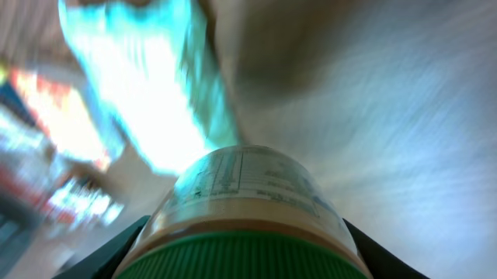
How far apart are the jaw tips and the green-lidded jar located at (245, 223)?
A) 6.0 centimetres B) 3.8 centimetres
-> B
